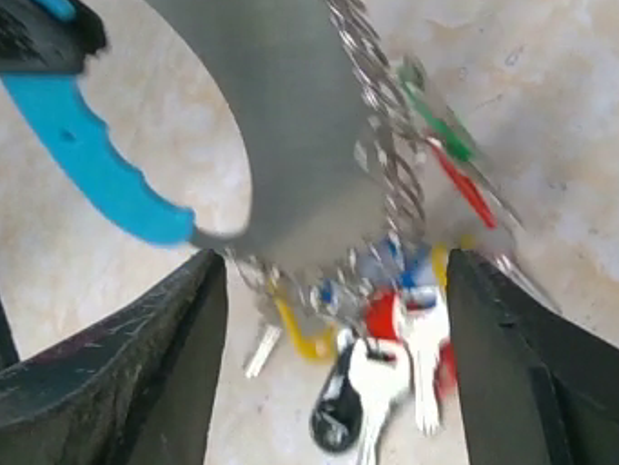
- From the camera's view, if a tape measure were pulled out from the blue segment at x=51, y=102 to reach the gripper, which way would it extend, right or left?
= right
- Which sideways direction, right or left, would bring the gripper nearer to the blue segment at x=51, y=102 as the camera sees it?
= left
